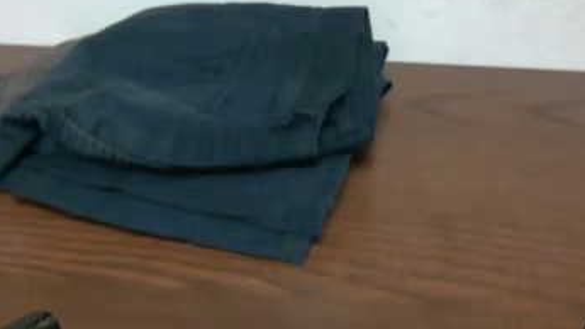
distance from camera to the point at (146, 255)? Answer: 352 millimetres
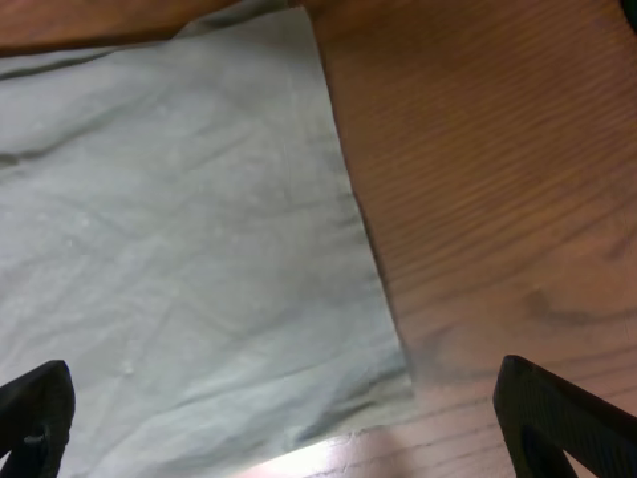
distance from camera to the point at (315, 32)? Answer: 228 millimetres
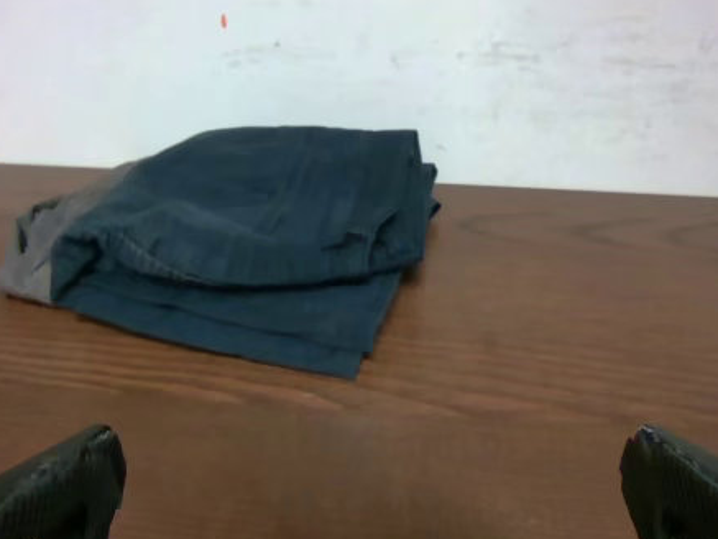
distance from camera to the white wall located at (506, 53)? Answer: 520 millimetres
